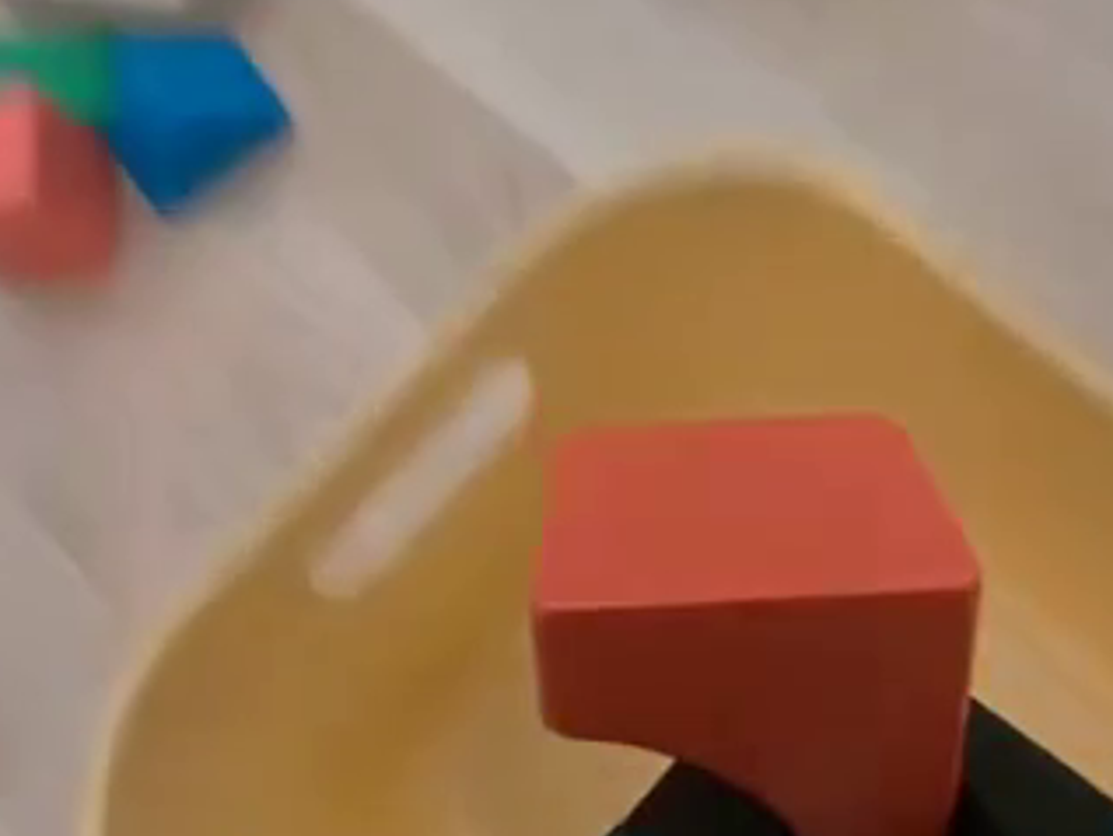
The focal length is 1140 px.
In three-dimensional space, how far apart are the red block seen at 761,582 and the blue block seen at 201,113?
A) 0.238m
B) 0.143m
A) 0.238m
